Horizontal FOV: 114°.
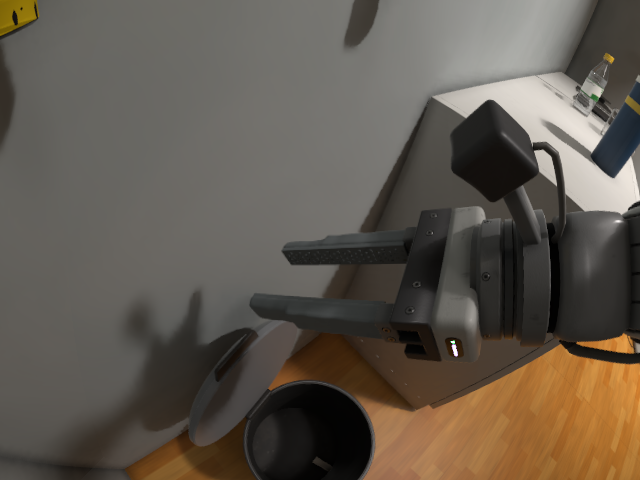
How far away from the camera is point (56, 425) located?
0.960 feet

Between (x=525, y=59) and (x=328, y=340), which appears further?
(x=328, y=340)

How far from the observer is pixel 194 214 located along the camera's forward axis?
0.889 ft

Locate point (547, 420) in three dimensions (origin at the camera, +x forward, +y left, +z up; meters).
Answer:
(0.879, -0.876, -0.695)

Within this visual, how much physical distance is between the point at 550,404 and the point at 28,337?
149.1cm

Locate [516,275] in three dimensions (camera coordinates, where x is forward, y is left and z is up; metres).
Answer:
(0.120, -0.085, -0.015)

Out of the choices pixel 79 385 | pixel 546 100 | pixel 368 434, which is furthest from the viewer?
pixel 546 100

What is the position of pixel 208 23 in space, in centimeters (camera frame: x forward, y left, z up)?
(15.9, 6.9, 13.4)

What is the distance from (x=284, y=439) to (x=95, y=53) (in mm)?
911

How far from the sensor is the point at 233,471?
0.70 meters

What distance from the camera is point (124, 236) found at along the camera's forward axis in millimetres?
226

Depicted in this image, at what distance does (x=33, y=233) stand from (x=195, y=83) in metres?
0.15

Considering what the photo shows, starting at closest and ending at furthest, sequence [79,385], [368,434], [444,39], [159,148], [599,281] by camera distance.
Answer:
[599,281], [159,148], [79,385], [444,39], [368,434]

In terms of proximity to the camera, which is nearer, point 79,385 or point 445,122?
point 79,385

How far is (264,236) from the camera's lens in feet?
1.25

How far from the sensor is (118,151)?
0.580 feet

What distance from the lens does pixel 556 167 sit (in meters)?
0.09

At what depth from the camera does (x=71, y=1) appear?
0.09 m

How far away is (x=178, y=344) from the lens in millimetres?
404

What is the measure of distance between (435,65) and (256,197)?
304 millimetres

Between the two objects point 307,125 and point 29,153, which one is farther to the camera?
point 307,125

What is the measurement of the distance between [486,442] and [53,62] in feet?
4.15

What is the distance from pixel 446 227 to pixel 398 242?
0.04 meters
